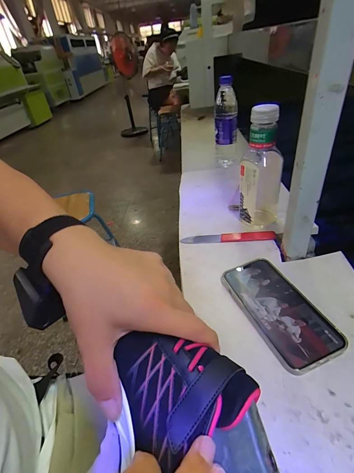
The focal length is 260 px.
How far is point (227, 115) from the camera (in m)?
0.705
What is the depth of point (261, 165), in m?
0.423
